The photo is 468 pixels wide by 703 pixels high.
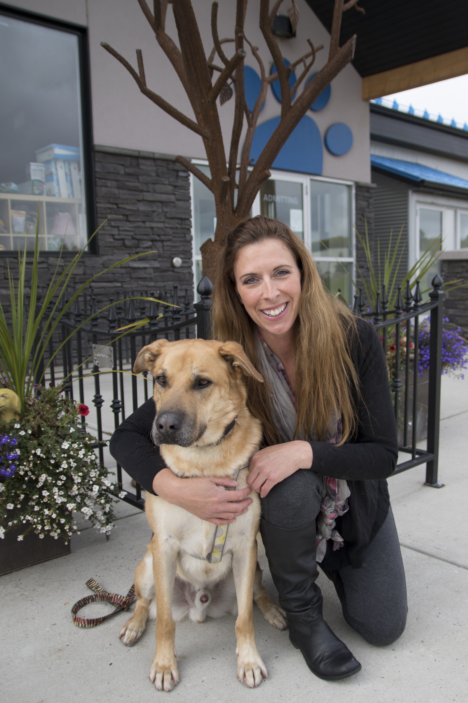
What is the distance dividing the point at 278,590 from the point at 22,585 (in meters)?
1.30

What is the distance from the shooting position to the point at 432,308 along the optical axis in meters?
3.29

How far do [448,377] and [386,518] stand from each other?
591cm

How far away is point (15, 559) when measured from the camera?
241 cm

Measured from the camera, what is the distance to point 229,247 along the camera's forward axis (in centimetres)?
215

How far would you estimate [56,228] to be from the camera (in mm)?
6488

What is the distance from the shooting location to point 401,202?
12414mm

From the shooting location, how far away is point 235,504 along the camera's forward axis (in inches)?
69.5

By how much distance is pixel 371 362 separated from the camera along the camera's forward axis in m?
2.05

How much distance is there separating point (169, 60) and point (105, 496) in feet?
21.7

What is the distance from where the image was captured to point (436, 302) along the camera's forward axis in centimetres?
327

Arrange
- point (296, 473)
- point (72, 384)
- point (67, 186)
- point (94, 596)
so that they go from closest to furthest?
1. point (296, 473)
2. point (94, 596)
3. point (72, 384)
4. point (67, 186)

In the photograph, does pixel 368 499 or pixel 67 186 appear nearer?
pixel 368 499

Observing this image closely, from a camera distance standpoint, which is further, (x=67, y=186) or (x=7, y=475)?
(x=67, y=186)

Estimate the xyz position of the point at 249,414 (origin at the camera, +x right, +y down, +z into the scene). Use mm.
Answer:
(66, 265, 2012)

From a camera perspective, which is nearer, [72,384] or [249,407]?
[249,407]

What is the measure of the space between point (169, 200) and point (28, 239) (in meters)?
2.27

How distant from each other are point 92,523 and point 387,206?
1199 cm

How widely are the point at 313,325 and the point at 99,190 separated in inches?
222

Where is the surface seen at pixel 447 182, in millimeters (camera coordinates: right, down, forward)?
(5811, -4606, 13055)

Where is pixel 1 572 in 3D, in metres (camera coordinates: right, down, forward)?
(-1.16, 1.10, 2.39)

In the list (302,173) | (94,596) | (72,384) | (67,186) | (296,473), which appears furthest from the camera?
(302,173)

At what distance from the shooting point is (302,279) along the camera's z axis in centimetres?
212
